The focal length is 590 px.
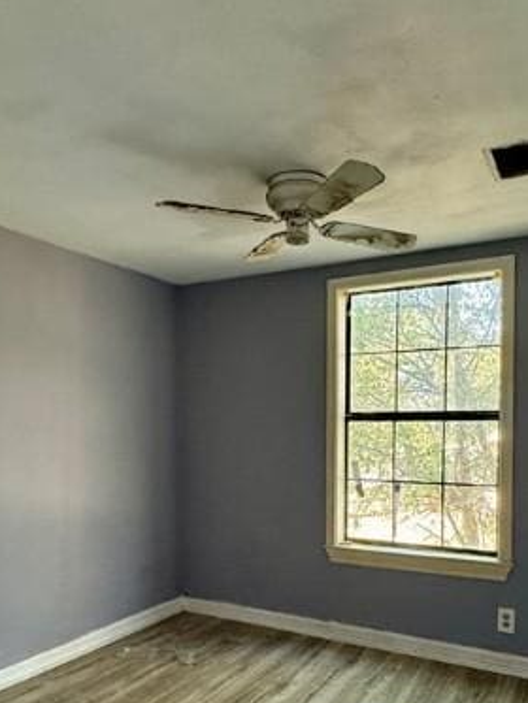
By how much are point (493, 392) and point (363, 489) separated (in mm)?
994

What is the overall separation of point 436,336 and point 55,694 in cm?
293

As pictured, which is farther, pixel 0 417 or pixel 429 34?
pixel 0 417

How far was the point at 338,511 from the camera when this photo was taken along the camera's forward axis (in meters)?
3.72

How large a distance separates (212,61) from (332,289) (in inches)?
87.5

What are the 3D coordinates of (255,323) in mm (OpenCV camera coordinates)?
(-56, -149, 4156)

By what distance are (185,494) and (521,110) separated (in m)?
3.22

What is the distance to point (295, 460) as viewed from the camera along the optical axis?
390 cm

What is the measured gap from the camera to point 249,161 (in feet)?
7.93

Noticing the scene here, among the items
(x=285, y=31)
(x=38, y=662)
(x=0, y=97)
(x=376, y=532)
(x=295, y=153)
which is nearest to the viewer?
(x=285, y=31)

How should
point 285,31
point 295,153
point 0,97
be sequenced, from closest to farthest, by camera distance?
point 285,31
point 0,97
point 295,153

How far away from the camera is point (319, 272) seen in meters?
3.97

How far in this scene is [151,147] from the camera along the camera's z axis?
7.59ft

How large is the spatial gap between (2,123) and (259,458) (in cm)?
255

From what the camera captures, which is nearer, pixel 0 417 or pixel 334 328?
pixel 0 417

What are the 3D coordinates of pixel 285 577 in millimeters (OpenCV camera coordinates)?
(149, 1557, 3806)

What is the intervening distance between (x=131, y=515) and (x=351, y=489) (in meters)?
1.49

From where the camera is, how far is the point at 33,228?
327cm

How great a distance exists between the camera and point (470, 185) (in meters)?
2.69

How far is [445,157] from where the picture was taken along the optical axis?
2416 mm

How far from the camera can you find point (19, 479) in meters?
3.17

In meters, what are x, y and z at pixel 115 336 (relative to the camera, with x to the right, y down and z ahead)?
(-0.96, -0.06, 3.91)

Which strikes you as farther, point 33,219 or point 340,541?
point 340,541
